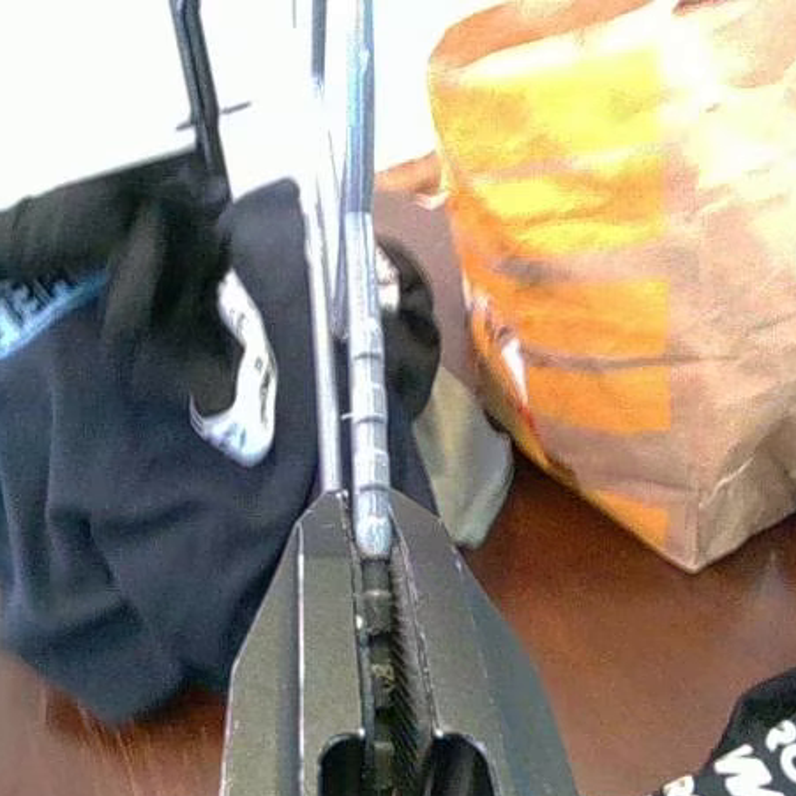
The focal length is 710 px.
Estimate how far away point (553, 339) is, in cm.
36.1
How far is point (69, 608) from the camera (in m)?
0.330
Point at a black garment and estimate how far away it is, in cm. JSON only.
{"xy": [133, 546], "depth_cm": 32.6}
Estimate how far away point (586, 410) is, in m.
0.372
